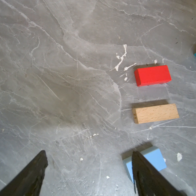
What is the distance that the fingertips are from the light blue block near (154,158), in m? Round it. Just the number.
0.13
